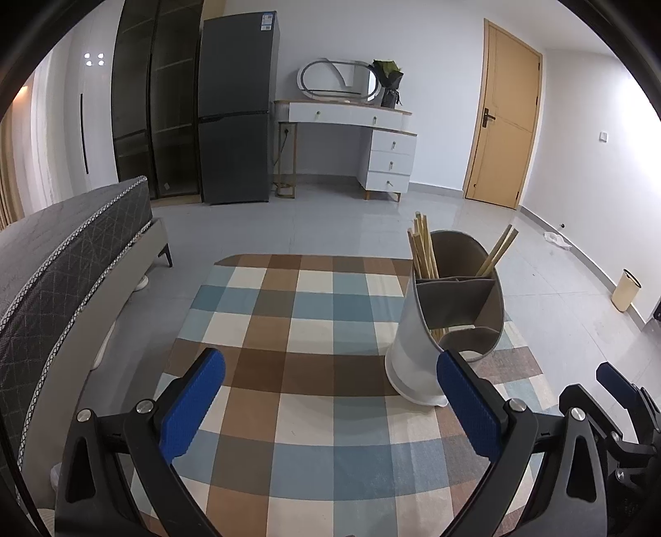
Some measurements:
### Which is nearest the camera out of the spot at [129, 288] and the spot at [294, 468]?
The spot at [294, 468]

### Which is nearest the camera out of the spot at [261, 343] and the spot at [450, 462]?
The spot at [450, 462]

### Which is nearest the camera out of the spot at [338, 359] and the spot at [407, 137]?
The spot at [338, 359]

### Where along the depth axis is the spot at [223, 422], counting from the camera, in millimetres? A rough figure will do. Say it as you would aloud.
Two hundred thirty-eight millimetres

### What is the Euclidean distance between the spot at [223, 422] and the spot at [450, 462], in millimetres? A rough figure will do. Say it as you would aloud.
Two hundred sixty-three millimetres

